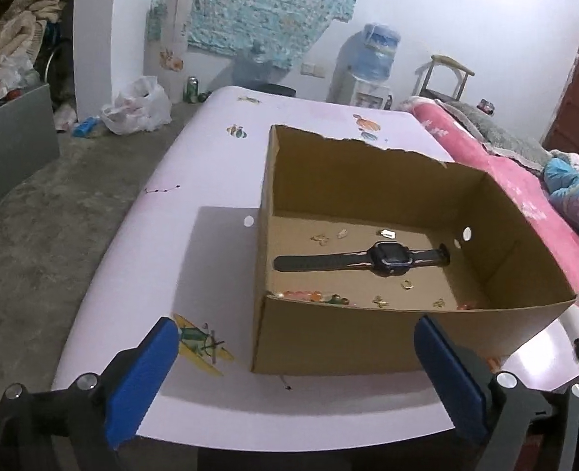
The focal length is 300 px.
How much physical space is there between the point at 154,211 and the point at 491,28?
2.557 m

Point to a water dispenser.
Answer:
(373, 59)

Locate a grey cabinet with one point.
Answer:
(3,142)

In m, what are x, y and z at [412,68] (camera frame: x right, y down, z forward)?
(0.871, -1.200, 1.778)

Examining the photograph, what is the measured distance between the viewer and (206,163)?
413 mm

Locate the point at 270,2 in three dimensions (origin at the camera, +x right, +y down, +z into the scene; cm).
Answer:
(-12.8, -145.8, 146.1)

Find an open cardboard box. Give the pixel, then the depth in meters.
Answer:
(334, 342), 0.174 meters

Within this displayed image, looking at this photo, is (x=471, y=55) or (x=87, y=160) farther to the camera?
(x=471, y=55)

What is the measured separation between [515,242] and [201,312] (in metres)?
0.323

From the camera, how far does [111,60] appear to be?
1.156 meters

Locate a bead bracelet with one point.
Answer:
(310, 296)

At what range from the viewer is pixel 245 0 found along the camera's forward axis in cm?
143.4

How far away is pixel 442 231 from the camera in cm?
36.2

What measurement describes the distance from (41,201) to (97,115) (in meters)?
0.707

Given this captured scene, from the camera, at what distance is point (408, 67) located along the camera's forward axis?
1.772m

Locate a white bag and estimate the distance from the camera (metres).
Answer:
(139, 108), 1.301 metres

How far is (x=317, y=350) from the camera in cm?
18.1

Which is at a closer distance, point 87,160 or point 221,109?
point 221,109

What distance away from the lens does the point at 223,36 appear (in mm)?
1590

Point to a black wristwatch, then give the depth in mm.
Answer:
(364, 259), 301 mm

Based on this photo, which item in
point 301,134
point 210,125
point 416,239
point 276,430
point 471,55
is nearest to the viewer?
point 276,430

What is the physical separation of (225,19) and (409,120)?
1523mm

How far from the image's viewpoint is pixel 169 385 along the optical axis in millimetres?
190
